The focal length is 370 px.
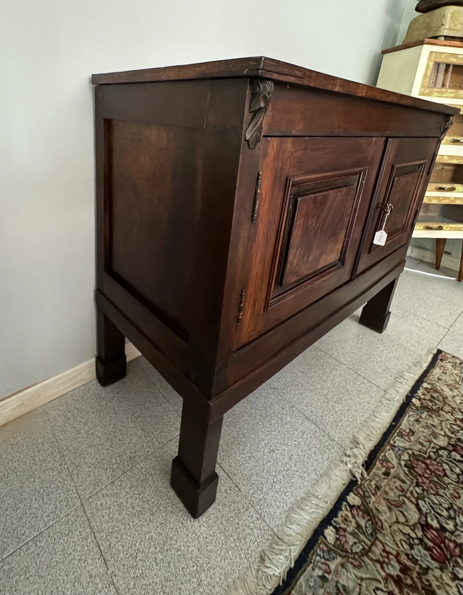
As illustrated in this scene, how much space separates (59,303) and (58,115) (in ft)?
1.49

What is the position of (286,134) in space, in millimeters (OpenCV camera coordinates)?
(84, -249, 565)

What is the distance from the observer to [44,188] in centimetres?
83

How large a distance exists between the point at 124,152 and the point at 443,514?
1118mm

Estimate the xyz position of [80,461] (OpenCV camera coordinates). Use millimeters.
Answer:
(-370, 404, 907)

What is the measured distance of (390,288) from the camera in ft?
4.98

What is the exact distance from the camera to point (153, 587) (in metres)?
0.70

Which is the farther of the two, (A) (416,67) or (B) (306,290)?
(A) (416,67)

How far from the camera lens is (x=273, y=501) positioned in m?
0.87

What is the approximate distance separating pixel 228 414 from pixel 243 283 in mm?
612

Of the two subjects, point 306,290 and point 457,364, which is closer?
point 306,290

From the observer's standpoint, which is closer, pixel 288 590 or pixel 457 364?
pixel 288 590

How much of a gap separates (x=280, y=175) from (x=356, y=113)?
0.84ft

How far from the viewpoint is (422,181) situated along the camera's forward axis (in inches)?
49.2

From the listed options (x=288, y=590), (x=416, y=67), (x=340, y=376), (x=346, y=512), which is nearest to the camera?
(x=288, y=590)

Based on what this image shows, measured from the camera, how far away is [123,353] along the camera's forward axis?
44.7 inches

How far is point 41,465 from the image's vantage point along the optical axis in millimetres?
885

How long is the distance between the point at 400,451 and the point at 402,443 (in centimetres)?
3

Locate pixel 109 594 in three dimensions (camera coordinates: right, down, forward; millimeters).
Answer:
(-225, 547, 681)

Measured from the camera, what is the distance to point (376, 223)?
3.34ft

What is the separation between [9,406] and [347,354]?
1.13 m

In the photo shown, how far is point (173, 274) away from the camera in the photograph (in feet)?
2.34

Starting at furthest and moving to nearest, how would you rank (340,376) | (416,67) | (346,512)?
1. (416,67)
2. (340,376)
3. (346,512)
